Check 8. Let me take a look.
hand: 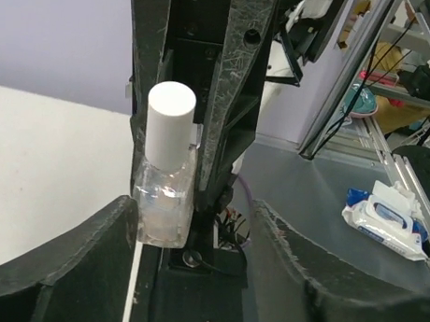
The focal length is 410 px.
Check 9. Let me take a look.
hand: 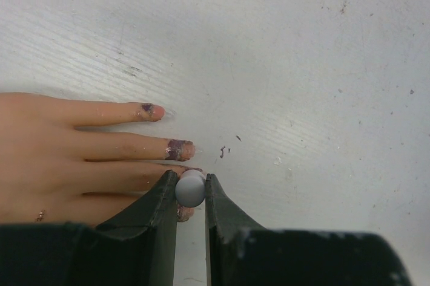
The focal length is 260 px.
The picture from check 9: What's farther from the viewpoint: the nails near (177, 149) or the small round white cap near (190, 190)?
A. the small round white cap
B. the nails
B. the nails
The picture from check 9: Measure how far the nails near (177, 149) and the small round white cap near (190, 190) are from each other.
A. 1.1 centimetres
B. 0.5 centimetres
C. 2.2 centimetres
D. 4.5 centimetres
D. 4.5 centimetres
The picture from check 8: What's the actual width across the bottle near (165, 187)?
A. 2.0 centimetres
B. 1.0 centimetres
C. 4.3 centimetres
A. 2.0 centimetres
